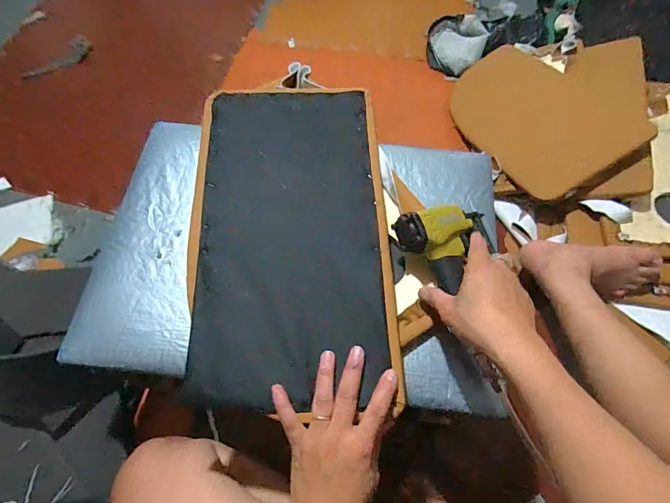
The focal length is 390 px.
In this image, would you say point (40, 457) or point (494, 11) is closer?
point (40, 457)

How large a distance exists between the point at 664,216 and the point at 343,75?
30.23 inches

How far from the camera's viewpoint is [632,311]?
0.73 m

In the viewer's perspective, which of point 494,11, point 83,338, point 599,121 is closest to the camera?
point 83,338

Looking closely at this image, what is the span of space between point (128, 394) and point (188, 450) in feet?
0.80

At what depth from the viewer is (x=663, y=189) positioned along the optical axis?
791 millimetres

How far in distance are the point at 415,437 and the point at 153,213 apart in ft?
2.01

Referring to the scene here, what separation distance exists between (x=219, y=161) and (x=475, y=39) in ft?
2.91

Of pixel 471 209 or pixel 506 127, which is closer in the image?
pixel 471 209

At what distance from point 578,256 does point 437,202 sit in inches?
12.23

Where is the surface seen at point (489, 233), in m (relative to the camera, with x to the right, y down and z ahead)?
(0.223, -0.025, 0.556)

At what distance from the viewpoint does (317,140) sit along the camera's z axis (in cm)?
56.3

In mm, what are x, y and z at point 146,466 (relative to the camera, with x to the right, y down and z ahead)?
(-240, 273, 491)

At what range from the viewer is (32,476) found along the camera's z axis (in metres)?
0.53

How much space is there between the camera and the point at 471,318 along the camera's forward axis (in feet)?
1.24

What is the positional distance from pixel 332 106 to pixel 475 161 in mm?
237

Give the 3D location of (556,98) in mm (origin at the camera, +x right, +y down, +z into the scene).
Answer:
(528, -365, 922)

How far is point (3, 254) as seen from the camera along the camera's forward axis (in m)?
0.78

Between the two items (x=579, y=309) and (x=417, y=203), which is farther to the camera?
(x=579, y=309)

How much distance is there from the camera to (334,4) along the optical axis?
1.19 m

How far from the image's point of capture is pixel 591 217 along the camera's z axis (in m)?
0.78

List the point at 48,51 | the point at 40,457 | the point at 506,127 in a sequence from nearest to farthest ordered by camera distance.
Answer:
the point at 40,457
the point at 506,127
the point at 48,51

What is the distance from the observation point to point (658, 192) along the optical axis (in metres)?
0.79
